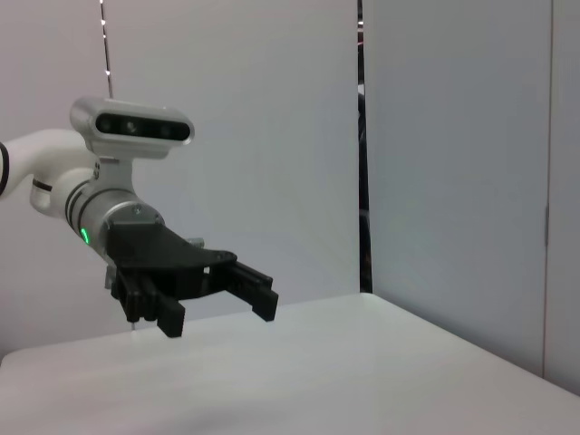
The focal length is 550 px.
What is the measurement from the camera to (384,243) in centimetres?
95.6

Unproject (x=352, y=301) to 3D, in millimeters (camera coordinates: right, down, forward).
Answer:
(99, 144, 955)

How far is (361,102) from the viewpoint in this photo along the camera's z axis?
0.946 m

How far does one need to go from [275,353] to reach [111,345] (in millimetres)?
243

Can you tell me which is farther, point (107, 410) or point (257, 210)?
point (257, 210)

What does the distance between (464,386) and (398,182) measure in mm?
362

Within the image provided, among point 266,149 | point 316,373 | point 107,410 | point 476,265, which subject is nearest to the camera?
point 107,410

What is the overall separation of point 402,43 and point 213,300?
50.0 cm

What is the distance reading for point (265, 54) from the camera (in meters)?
0.855

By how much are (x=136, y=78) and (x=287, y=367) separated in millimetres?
455

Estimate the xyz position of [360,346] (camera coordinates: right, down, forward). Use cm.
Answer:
(8.8, 17.6, 75.5)

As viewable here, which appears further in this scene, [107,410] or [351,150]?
[351,150]

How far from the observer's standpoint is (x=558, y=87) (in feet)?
1.938

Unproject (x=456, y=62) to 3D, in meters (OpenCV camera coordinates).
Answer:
(0.211, -0.206, 0.730)

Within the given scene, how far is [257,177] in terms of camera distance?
2.908 feet

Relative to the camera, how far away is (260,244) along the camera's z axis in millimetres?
911

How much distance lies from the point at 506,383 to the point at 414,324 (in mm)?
207

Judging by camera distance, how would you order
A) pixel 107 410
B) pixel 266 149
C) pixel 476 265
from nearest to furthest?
pixel 107 410 → pixel 476 265 → pixel 266 149

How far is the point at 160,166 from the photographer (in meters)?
0.824

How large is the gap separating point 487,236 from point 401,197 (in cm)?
19.6

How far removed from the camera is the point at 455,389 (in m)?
0.628

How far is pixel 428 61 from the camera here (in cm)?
78.3

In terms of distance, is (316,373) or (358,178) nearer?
(316,373)
